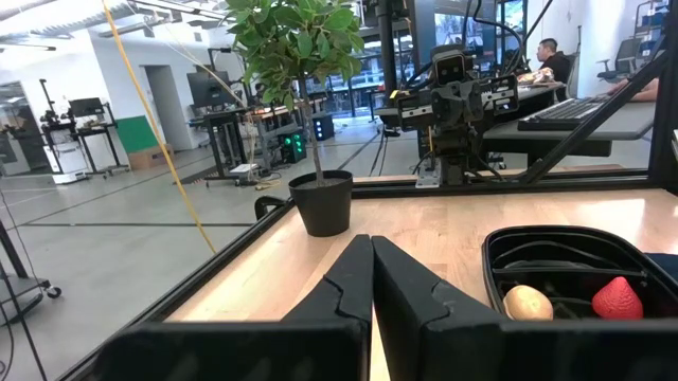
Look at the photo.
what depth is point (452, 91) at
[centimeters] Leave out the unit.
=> 54.0
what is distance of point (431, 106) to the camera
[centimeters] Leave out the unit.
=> 54.2
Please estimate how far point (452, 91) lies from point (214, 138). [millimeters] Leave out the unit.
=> 4823
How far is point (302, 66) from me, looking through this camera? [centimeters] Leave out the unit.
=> 55.5
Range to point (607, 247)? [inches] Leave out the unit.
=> 15.2
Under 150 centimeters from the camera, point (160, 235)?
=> No.
